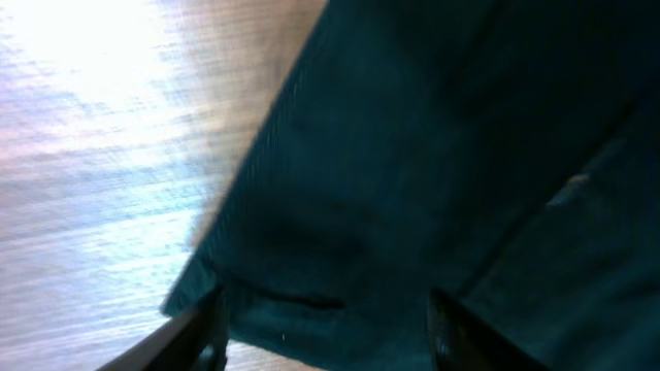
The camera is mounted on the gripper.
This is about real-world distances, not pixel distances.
Q1. Between the spot at pixel column 604, row 120 and the spot at pixel column 56, row 345, how far is it? Answer in a sentence.
A1. The spot at pixel column 56, row 345 and the spot at pixel column 604, row 120 are 8.4 inches apart.

Q2. Estimate the distance between the camera and the spot at pixel column 417, row 47. Answer in a sentence.
A2. The spot at pixel column 417, row 47 has a depth from the camera of 3.6 inches.

Q3. Distance from camera: which is greater, the spot at pixel column 604, row 120 or the spot at pixel column 56, row 345? Answer in a sentence.
A3. Depth comparison of the spot at pixel column 604, row 120 and the spot at pixel column 56, row 345: the farther is the spot at pixel column 56, row 345.

